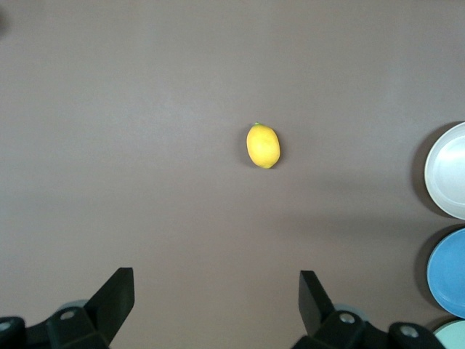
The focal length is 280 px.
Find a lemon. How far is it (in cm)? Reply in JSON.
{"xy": [264, 150], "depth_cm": 53.5}
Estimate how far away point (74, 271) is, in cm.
65.4
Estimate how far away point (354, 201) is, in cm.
58.9
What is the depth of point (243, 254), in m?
0.62
